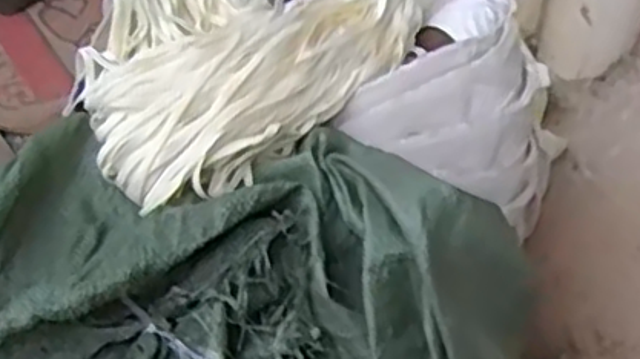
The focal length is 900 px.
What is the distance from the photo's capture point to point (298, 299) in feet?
2.098

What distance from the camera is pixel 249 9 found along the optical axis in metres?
0.763

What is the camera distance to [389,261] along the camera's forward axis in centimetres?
63.1

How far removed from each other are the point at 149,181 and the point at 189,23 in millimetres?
159

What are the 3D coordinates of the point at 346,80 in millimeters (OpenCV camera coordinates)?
(21, -81, 745)

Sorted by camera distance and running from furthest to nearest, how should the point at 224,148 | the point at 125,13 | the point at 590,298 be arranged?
the point at 590,298
the point at 125,13
the point at 224,148

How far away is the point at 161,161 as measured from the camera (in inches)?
27.34

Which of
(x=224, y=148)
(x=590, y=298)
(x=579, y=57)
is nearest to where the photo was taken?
(x=224, y=148)

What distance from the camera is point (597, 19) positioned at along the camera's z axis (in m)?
1.034

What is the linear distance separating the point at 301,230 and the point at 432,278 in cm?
9.6

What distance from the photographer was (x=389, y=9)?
2.662 ft

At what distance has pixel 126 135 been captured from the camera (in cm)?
70.8

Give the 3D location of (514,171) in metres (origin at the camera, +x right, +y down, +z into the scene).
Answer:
(0.155, -0.007, 0.744)

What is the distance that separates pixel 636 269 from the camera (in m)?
0.912

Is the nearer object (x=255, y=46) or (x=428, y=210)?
(x=428, y=210)

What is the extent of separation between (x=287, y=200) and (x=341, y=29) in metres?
0.193

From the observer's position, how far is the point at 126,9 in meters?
0.770

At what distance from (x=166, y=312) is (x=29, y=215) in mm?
139

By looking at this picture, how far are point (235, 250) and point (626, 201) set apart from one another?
49.8cm

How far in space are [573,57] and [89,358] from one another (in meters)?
0.701

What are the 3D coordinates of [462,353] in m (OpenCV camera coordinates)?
(0.095, 0.117, 0.624)

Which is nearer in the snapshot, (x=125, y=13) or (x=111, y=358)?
(x=111, y=358)

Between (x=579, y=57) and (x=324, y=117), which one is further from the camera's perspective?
(x=579, y=57)
